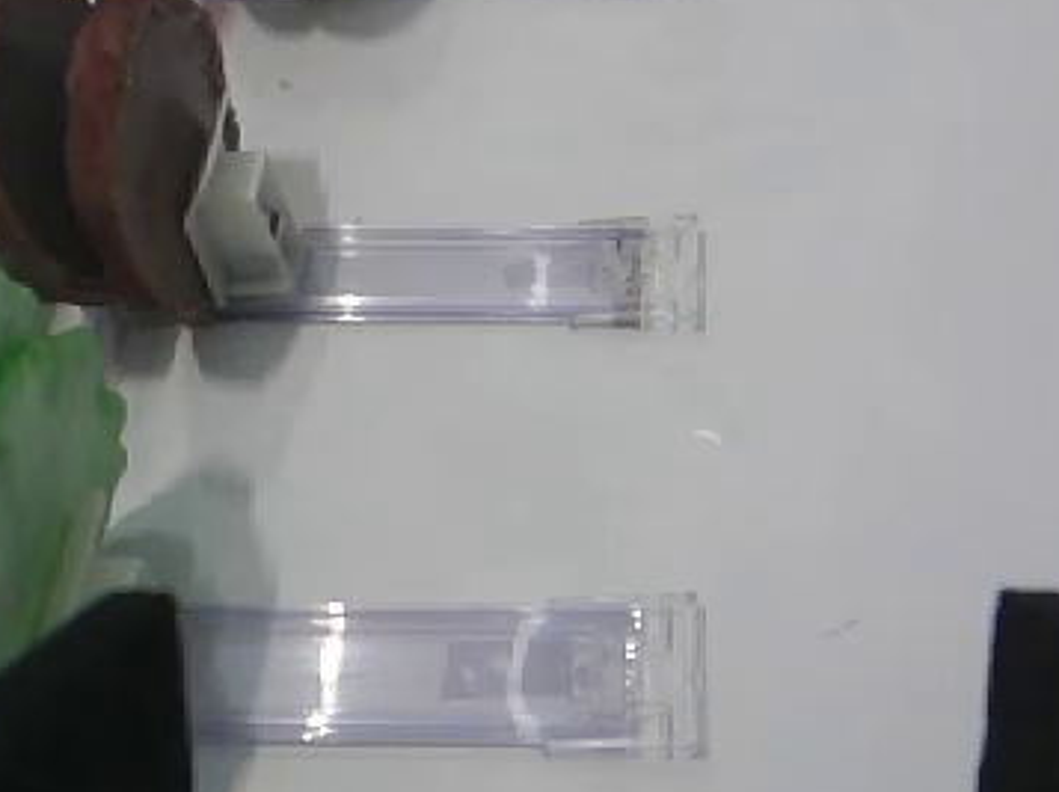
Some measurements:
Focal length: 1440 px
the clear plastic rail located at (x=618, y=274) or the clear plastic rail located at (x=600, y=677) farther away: the clear plastic rail located at (x=618, y=274)
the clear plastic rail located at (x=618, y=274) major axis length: 12.1 centimetres
